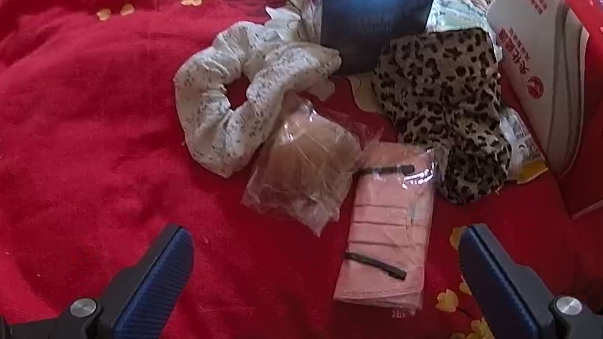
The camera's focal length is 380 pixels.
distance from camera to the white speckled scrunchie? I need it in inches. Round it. 9 inches
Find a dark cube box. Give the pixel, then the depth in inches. column 369, row 5, 9 inches
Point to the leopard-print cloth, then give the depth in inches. column 445, row 96, 9 inches
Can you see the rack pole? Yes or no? No
